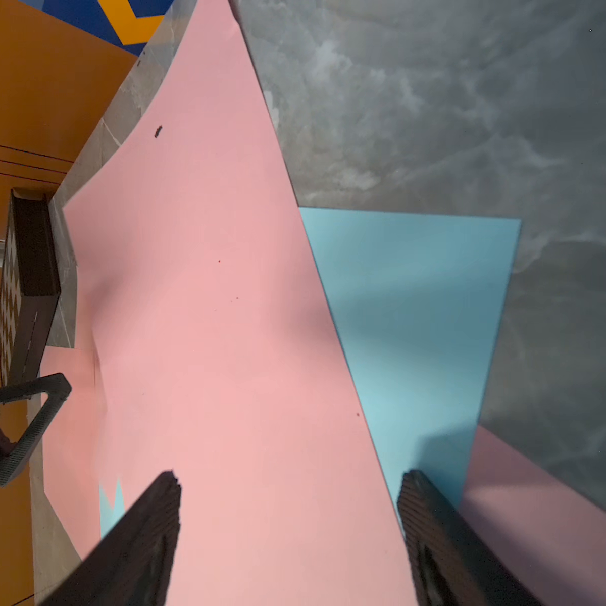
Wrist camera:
Must the end effector translate rightward to align with the light blue paper at pixel column 413, row 272? Answer in JSON. -> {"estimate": true}
Is the pink sheet at pixel column 232, row 398 at a distance of less than 4.4 in from the tips of the gripper fingers? Answer in JSON. -> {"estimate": true}
How far to go forward till I'm level with the light blue paper at pixel column 413, row 272 in inches? Answer in JSON. -> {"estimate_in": 1.1}
